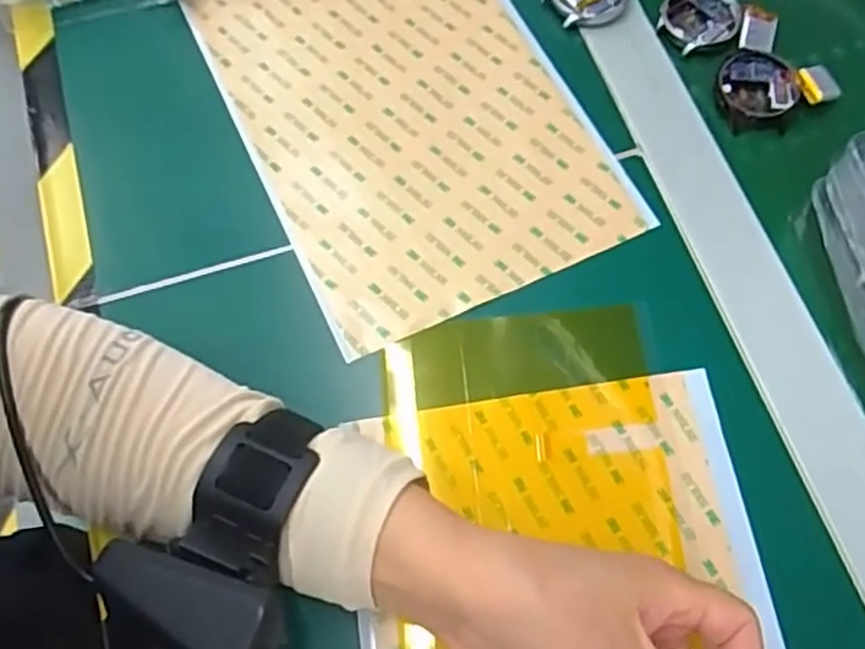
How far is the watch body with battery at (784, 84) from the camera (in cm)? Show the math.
Edge pixels: (715, 77), (840, 96)
Physical size: about 6.9 cm
Size in pixels = sqrt((840 - 715)^2 + (96 - 77)^2) = 126 px
Focal length: about 750 px
Distance = focal length * physical size / size in pixels = 750 * 6.9 / 126 = 41.1 cm
